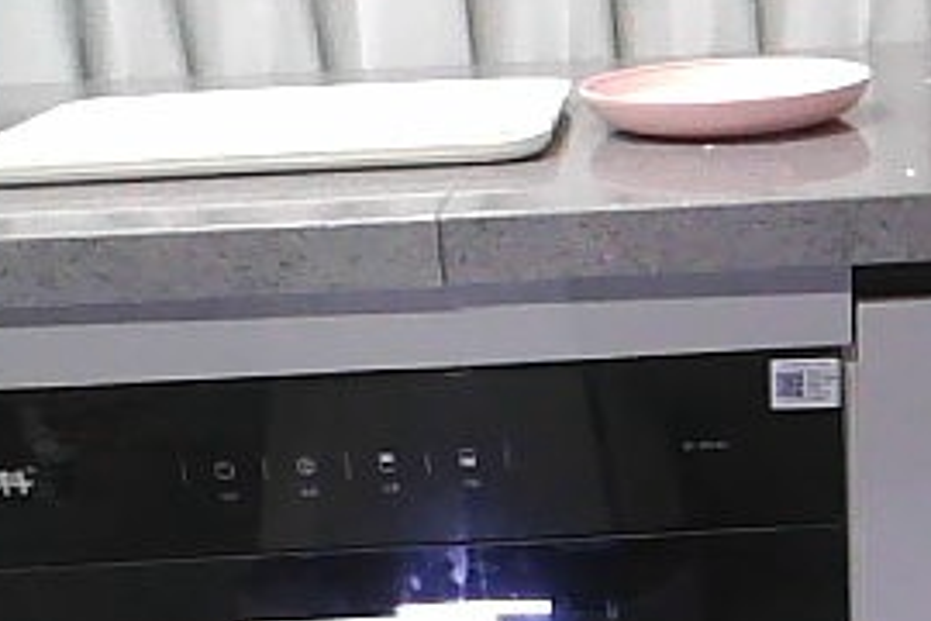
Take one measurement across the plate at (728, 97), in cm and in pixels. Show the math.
True size: about 17.6 cm
Endpoints: (592, 106), (863, 90)
Apparent size = sqrt((863 - 592)^2 + (106 - 90)^2) = 271 px
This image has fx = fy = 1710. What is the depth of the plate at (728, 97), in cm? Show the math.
Distance = focal length * true size / apparent size = 1710 * 17.6 / 271 = 111.1 cm
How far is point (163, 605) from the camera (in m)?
1.05
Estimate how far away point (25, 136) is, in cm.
116.3
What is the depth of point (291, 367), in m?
0.98
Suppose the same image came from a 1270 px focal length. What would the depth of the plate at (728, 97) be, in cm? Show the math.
Distance = focal length * true size / apparent size = 1270 * 17.6 / 271 = 82.5 cm
